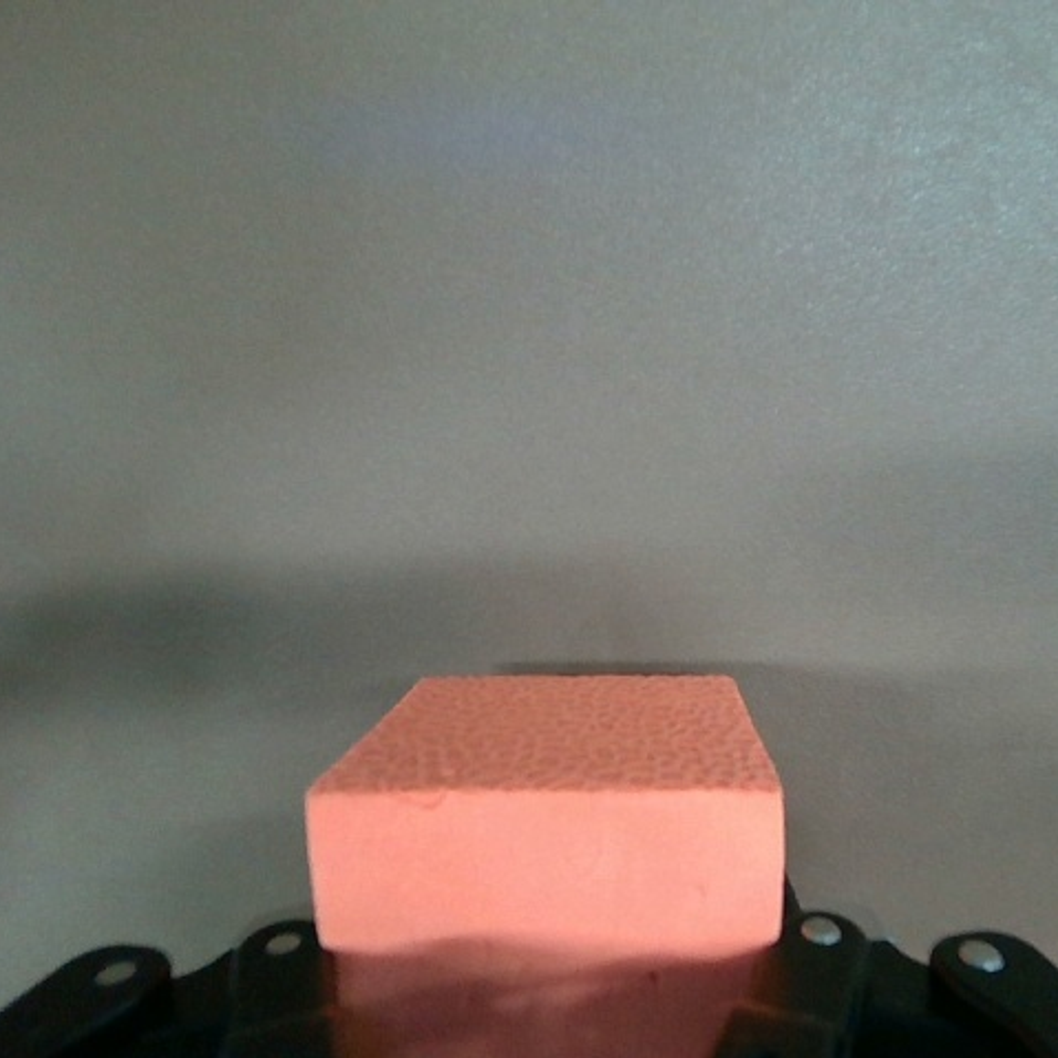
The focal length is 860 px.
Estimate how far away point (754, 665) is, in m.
0.180
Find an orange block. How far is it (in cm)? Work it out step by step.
Pixel: (551, 829)
Edges: (312, 868), (783, 868)
Apparent size = 783 − 312 = 471 px
Actual size ≈ 6.0 cm
Distance from the camera = focal length × actual size / apparent size = 860 × 6.0 / 471 = 11.0 cm
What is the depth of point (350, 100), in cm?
16.5
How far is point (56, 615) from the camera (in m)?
0.186
